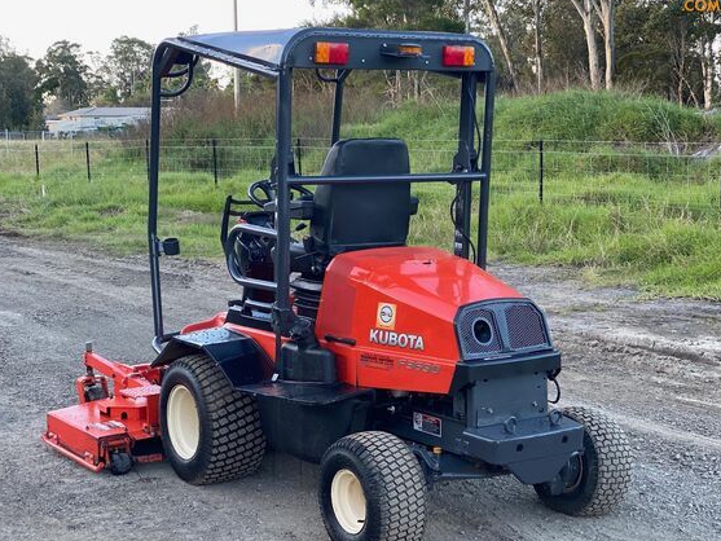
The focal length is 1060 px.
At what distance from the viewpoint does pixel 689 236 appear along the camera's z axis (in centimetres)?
1185

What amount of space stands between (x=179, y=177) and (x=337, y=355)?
17173mm

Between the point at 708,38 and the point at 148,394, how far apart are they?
35018mm

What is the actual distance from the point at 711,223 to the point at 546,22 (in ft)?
103

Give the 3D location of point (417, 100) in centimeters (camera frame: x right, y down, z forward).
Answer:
(141, -421, 2617)

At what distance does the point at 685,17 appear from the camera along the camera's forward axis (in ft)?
119

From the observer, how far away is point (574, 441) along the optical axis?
184 inches

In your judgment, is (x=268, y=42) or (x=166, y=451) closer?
(x=268, y=42)

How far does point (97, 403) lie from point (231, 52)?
2330 mm

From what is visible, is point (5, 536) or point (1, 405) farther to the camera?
point (1, 405)

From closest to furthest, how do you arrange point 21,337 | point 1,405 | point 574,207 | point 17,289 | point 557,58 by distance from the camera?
point 1,405, point 21,337, point 17,289, point 574,207, point 557,58

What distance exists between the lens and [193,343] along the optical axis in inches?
217

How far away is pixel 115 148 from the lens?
86.2ft

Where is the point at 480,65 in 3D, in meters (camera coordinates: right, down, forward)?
(0.60, -1.01, 5.23)

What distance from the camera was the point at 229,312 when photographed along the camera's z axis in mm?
5832

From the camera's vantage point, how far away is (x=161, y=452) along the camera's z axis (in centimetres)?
589

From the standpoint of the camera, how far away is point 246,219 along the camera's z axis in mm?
5690

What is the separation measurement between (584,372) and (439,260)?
313 cm

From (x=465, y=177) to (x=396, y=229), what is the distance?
430 millimetres

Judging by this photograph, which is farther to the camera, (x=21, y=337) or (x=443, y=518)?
(x=21, y=337)

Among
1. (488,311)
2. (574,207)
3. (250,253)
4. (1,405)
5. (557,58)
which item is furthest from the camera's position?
(557,58)

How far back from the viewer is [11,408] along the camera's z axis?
707 centimetres

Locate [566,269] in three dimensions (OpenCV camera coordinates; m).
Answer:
(2.37, -0.01, 12.15)
